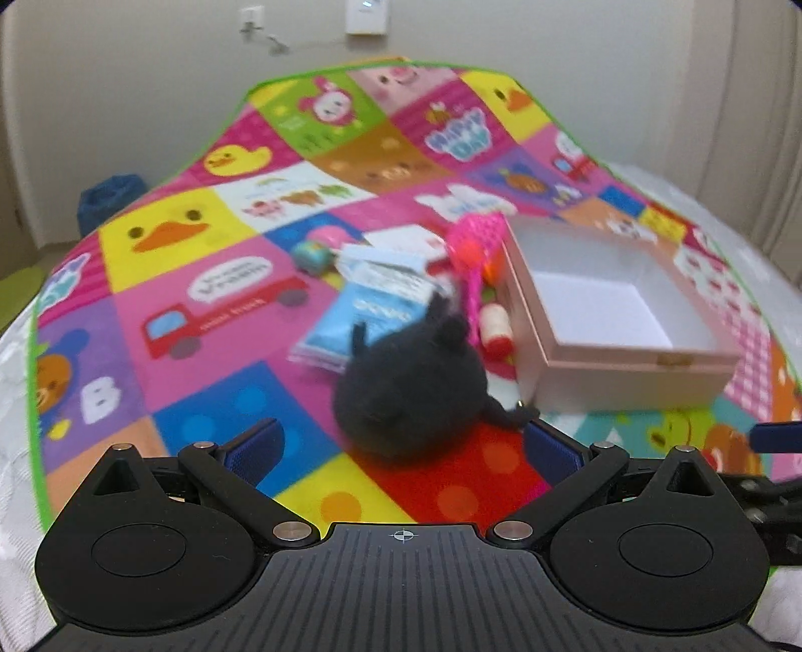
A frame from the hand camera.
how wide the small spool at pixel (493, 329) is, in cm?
2.6 centimeters.

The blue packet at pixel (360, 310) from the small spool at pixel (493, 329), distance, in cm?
10.6 centimeters.

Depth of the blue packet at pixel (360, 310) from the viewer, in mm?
261 millimeters.

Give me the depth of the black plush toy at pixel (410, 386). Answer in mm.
188 millimeters.

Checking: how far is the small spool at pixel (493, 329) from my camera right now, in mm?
290 millimeters.

